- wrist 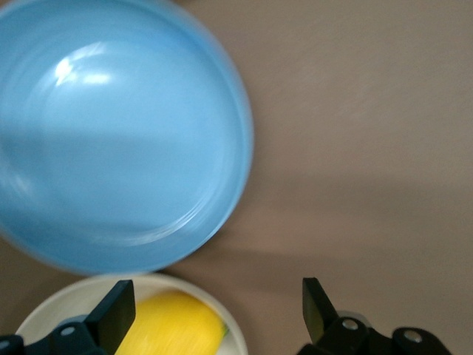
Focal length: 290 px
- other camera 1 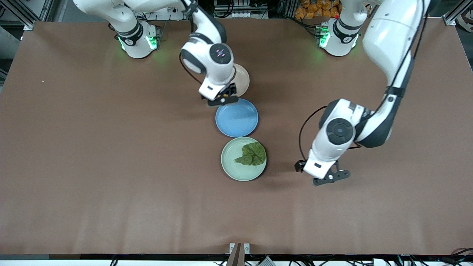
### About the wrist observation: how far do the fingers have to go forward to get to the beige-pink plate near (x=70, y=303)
7.7cm.

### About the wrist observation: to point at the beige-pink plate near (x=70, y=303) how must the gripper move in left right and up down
Left 13.4cm and down 5.8cm.

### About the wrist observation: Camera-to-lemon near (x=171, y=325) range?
20.2cm.

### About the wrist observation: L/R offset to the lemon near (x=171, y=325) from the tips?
Left 3.7cm.

